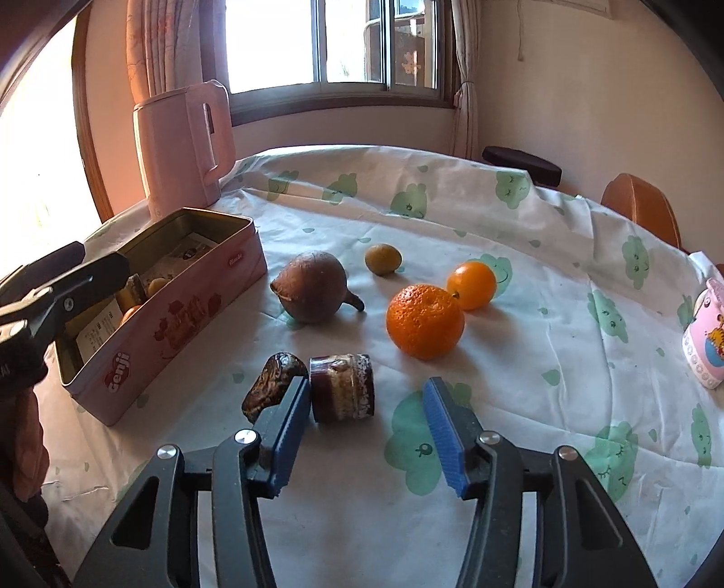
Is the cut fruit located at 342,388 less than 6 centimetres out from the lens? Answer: no
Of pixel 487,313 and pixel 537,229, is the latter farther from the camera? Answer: yes
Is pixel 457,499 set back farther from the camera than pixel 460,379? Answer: no
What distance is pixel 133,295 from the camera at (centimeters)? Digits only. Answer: 18.2
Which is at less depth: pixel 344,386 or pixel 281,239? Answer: pixel 344,386
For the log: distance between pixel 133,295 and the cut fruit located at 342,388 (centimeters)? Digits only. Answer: 20.9
